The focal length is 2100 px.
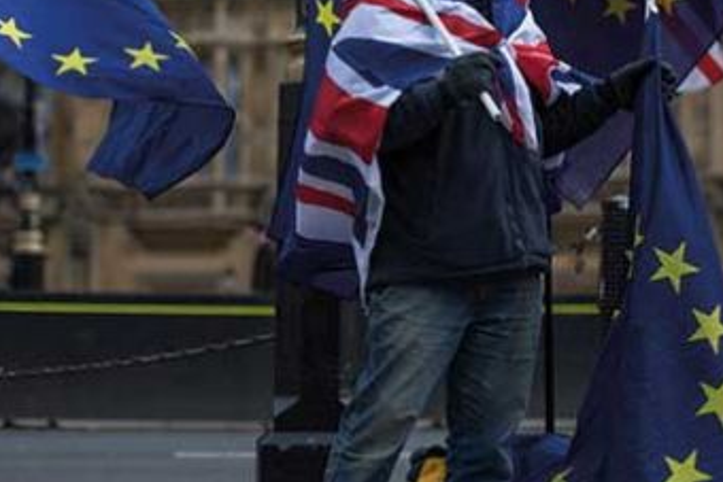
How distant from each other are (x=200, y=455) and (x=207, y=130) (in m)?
6.38

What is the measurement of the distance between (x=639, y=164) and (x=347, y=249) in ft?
2.67

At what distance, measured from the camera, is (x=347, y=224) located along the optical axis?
220 inches

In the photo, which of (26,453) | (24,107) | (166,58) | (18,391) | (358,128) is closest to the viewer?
(358,128)

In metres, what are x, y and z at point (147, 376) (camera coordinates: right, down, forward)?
(-1.66, 1.05, 16.47)

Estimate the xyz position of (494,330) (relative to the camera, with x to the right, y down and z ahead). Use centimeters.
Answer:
(35, 23, 551)

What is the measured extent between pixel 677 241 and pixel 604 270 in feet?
2.20

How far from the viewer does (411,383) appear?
541 centimetres

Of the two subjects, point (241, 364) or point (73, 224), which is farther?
point (73, 224)

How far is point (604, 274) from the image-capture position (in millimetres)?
6067

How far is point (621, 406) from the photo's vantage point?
17.6 feet

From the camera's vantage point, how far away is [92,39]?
644 centimetres

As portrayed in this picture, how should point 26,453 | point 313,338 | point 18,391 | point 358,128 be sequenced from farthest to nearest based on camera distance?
point 18,391 > point 26,453 > point 313,338 > point 358,128

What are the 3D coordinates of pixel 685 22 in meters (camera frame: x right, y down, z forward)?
(0.98, -0.66, 6.28)

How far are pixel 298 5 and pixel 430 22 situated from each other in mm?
3395

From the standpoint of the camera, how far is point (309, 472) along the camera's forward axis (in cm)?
776

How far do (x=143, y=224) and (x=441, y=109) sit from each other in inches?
1129

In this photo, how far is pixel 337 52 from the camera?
5.47 meters

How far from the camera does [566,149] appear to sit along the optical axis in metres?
5.72

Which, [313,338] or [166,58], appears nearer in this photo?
[166,58]

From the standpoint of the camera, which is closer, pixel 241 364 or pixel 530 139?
pixel 530 139

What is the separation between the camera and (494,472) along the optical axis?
18.2ft

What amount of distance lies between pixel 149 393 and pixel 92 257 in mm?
17460
